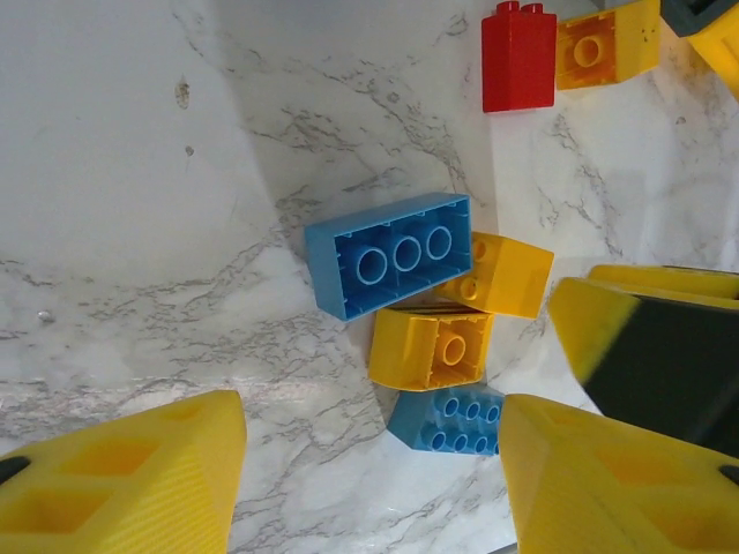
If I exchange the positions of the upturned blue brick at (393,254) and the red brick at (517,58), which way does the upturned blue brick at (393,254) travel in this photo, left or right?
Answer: Right
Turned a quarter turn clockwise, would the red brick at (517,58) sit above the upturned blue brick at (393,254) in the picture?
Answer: No
